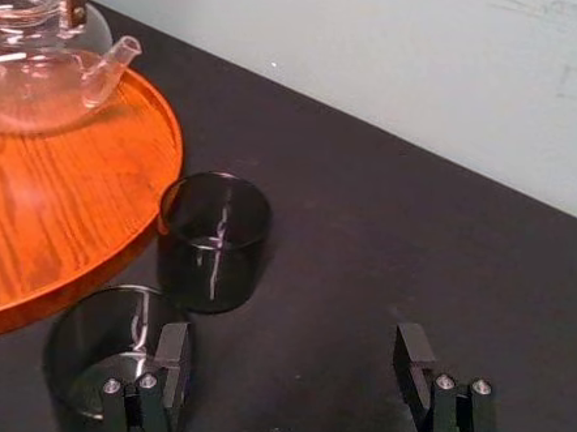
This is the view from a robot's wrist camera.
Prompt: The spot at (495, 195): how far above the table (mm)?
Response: 0

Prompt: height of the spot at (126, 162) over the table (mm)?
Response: 0

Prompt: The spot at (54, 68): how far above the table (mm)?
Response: 61

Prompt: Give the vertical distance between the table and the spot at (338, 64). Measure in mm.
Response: 42

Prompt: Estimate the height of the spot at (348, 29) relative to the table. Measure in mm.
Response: 79

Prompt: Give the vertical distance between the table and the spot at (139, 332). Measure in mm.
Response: 20

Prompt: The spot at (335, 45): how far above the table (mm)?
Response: 59

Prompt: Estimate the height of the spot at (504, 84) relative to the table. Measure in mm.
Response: 83

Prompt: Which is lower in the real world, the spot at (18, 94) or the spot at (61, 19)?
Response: spot at (18, 94)

